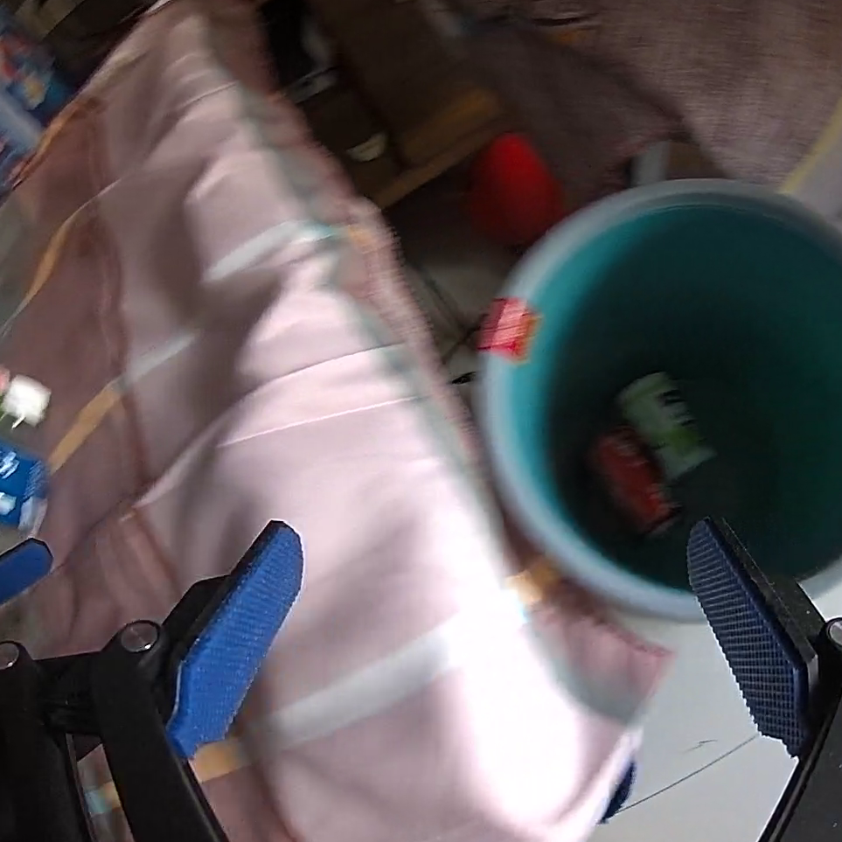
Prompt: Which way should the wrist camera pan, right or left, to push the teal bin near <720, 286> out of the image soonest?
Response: Left

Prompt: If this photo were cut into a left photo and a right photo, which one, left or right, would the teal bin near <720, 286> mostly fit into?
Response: Right

